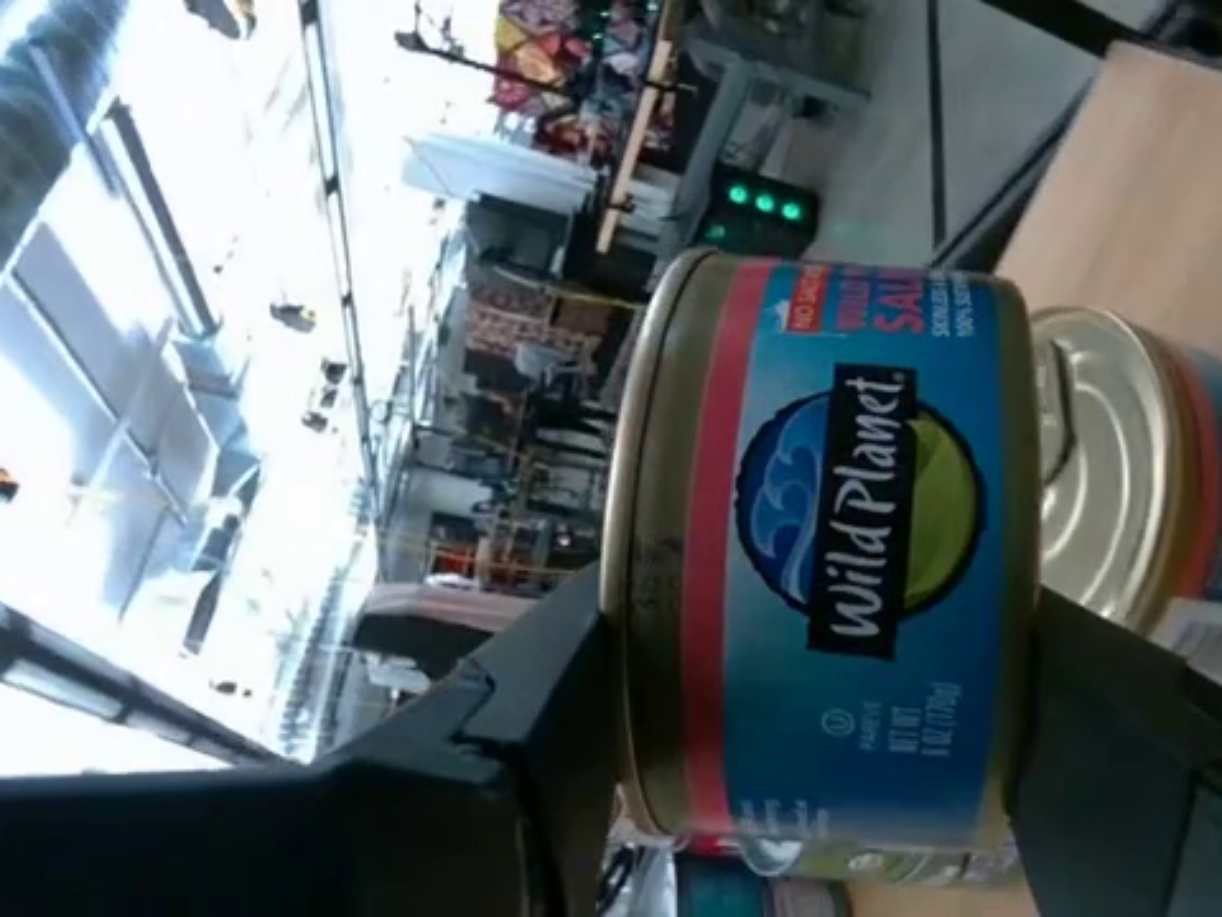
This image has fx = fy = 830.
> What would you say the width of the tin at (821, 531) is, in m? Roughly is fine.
I'd estimate 0.05m.
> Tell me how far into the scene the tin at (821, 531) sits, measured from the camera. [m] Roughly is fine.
0.09m.
